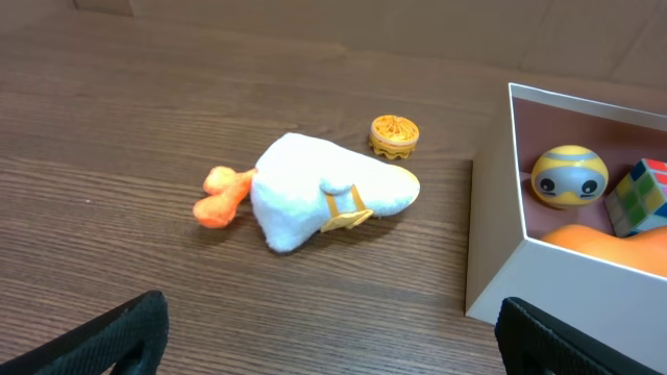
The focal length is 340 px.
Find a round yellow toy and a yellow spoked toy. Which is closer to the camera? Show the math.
Round yellow toy: at (570, 175), depth ≈ 29.1 cm
Yellow spoked toy: at (394, 131), depth ≈ 35.9 cm
Compare the depths: 29.1 < 35.9
Closer to the camera: round yellow toy
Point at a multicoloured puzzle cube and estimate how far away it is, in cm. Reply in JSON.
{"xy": [636, 202], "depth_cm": 29.4}
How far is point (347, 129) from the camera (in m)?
0.394
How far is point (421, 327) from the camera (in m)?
0.233
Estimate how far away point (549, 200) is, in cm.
31.1
